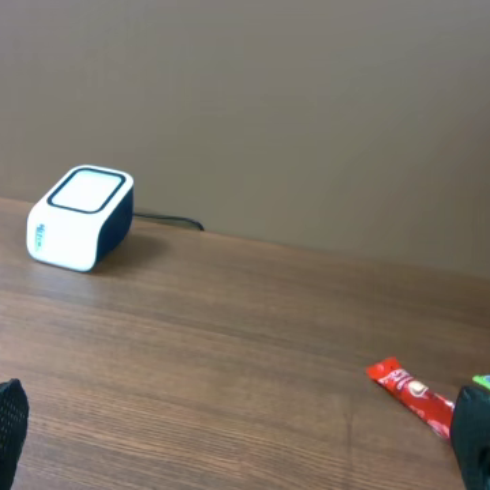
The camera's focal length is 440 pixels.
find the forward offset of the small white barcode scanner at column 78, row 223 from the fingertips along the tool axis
Roughly 37.1 cm ahead of the tips.
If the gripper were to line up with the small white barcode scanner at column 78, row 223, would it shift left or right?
The small white barcode scanner at column 78, row 223? left.
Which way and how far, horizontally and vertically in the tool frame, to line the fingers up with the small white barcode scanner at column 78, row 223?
Go 17.8 cm left and 10.8 cm down.
